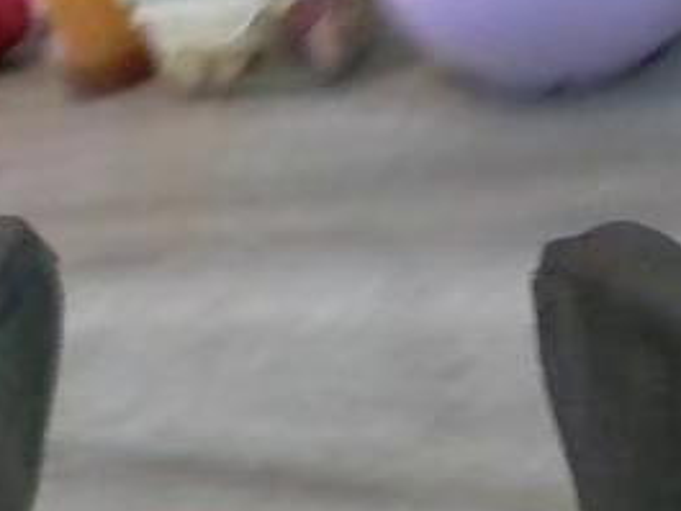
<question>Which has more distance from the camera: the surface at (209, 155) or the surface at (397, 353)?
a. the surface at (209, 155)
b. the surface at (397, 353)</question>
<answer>a.</answer>
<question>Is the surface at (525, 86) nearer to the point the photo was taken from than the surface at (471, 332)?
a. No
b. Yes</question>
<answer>a.</answer>
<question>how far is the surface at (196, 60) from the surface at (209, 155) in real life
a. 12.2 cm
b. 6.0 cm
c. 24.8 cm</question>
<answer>b.</answer>
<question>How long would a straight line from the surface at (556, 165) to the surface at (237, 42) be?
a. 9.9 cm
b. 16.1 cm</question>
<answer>b.</answer>
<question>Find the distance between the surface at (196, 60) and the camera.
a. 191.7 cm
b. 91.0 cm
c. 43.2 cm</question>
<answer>c.</answer>
